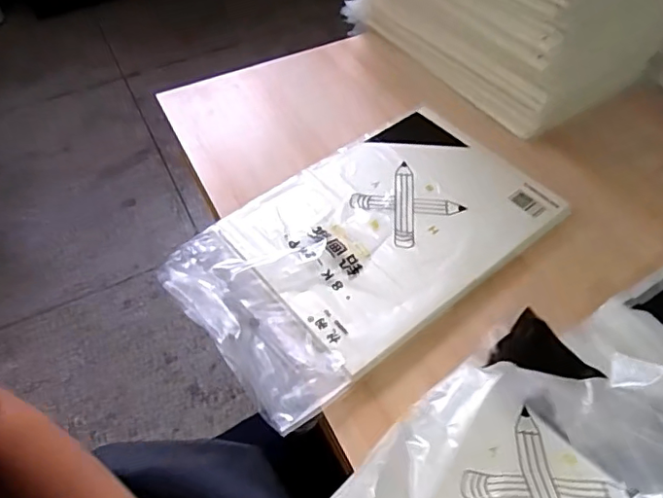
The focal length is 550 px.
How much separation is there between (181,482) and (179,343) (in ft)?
3.301

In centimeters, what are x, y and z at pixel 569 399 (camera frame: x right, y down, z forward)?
(23.4, 14.8, 54.5)

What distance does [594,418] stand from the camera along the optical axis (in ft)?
1.731

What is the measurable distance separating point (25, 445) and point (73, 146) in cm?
169.6

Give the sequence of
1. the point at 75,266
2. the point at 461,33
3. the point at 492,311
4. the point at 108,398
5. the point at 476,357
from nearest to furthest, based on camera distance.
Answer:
1. the point at 476,357
2. the point at 492,311
3. the point at 461,33
4. the point at 108,398
5. the point at 75,266

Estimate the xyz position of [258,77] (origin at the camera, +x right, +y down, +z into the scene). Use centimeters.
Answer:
(-11.9, -27.8, 89.8)

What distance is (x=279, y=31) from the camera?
2.199m

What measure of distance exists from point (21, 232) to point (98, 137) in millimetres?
437

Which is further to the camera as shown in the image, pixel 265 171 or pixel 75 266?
pixel 75 266

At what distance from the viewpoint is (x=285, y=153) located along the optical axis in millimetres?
842

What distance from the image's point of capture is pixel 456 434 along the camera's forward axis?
49.2cm

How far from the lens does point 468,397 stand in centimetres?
51.6

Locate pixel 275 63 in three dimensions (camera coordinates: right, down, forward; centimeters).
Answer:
(-9.2, -30.6, 91.7)

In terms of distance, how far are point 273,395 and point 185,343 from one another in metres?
0.986

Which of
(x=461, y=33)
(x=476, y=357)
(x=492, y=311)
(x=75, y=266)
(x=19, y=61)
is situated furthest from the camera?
(x=19, y=61)

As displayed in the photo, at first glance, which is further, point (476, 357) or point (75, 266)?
point (75, 266)

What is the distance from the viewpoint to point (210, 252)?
2.192 ft

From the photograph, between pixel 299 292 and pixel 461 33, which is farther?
pixel 461 33

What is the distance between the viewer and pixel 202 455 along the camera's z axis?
0.525 metres

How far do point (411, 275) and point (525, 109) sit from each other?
1.032 feet

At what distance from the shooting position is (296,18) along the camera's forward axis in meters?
2.209

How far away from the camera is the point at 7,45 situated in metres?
2.052

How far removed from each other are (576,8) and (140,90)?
1732 millimetres
